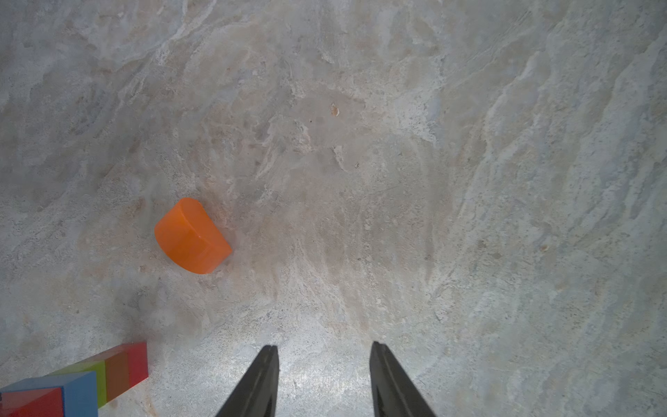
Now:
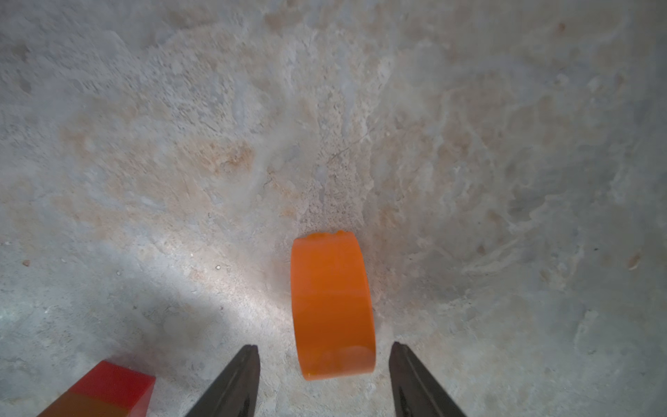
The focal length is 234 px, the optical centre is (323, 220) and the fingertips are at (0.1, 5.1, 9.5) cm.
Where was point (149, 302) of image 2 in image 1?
[128, 297]
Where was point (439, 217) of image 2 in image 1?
[229, 164]
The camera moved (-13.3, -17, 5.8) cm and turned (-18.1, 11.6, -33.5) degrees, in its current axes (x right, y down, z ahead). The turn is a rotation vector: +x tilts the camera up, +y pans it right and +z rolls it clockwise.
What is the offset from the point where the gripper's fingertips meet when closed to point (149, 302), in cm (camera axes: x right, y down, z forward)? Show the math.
Match in image 1: (128, 297)
Lens distortion: small
Corrected for the turn = (128, 297) rotated by (18.1, -11.6, 33.5) degrees = (33, 66)
Disparity in y = 66 - 302 = -236 px
Pixels from centre = 66 - 220 = -154 px
Depth = (focal length * move down - pixels from centre * move ahead) / disparity = (234 * (-17) - (-154) * 5.8) / (-236) = (-3978 - (-893.2)) / (-236) = -3084.8 / (-236) = 13.1 cm
Right of the camera ≈ -9.8 cm
Down from the camera ≈ 4.2 cm
Offset = (right, down, depth) - fingertips = (-9.8, 4.2, 13.1) - (0.1, 5.1, 9.5) = (-9.9, -0.9, 3.6) cm
Would closing now pinch that exact spot? no
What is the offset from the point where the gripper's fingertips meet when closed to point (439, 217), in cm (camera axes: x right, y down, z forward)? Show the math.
Match in image 1: (229, 164)
Lens distortion: small
Corrected for the turn = (229, 164) rotated by (18.1, -11.6, 33.5) degrees = (235, -6)
Disparity in y = -6 - 217 = -223 px
Pixels from centre = -6 - 220 = -226 px
Depth = (focal length * move down - pixels from centre * move ahead) / disparity = (234 * (-17) - (-226) * 5.8) / (-223) = (-3978 - (-1310.8)) / (-223) = -2667.2 / (-223) = 12.0 cm
Right of the camera = (x - centre x) * depth / focal length = (439 - 323) * 12.0 / 234 = 5.9 cm
Down from the camera = (y - centre y) * depth / focal length = (217 - 220) * 12.0 / 234 = -0.2 cm
Offset = (right, down, depth) - fingertips = (5.9, -0.2, 12.0) - (0.1, 5.1, 9.5) = (5.8, -5.3, 2.5) cm
Would closing now pinch that exact spot? no
